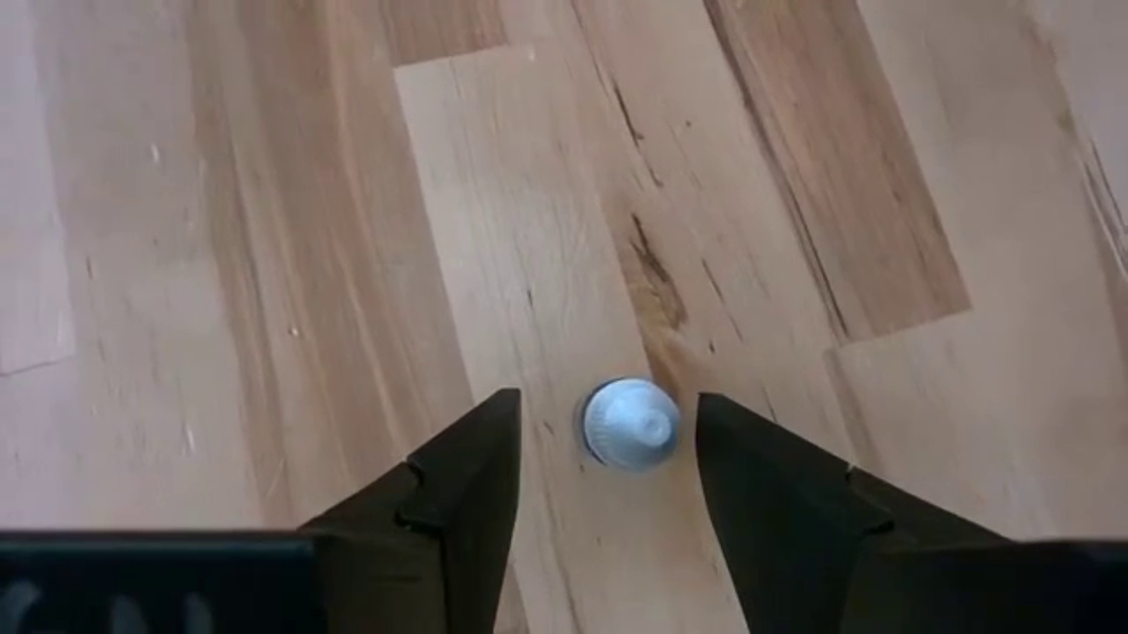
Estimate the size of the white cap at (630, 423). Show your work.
Actual size ≈ 1.6 cm
Edges: (630, 379), (630, 469)
Size in the image = 469 − 379 = 90 px
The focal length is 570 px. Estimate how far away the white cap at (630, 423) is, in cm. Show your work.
Distance = focal length × actual size / size in the image = 570 × 1.6 / 90 = 10.1 cm
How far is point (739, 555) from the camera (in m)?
0.09
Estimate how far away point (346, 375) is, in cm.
13.8
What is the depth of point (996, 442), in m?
0.14
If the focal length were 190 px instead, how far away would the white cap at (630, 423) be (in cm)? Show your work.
Distance = focal length × actual size / size in the image = 190 × 1.6 / 90 = 3.4 cm
